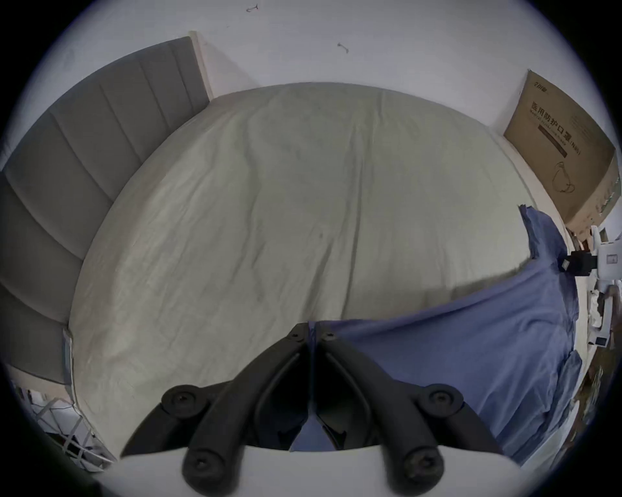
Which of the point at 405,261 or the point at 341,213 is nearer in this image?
the point at 405,261

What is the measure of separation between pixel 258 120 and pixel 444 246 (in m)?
0.443

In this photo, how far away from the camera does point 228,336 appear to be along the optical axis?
0.484 ft

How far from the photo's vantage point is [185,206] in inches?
8.96

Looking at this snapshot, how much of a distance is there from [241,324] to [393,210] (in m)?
0.208

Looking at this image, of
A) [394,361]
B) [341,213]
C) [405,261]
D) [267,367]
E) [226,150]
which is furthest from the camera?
[226,150]

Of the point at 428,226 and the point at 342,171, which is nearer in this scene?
the point at 428,226

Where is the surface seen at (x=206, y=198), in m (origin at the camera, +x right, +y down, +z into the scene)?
(-0.151, -0.073, 0.230)

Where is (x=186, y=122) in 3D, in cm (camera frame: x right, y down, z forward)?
(-44.0, -44.7, 44.8)

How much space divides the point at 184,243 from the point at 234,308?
114 mm

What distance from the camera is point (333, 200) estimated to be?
8.50 inches

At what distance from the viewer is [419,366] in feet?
0.422

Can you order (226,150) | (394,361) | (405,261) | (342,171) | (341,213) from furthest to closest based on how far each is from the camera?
(226,150) > (342,171) > (341,213) > (405,261) > (394,361)

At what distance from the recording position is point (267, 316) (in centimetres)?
15.6

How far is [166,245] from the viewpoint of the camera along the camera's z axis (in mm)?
197

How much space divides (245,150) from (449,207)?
0.343m

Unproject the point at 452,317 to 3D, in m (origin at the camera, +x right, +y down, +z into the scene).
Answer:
(0.143, 0.069, 0.144)

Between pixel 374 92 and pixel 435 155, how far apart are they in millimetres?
432

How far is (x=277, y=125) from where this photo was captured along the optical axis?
12.80 inches

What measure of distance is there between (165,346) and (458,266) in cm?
34.1

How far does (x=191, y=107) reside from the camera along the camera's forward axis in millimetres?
466

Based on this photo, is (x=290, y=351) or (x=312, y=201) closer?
(x=290, y=351)

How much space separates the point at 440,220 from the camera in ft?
0.655
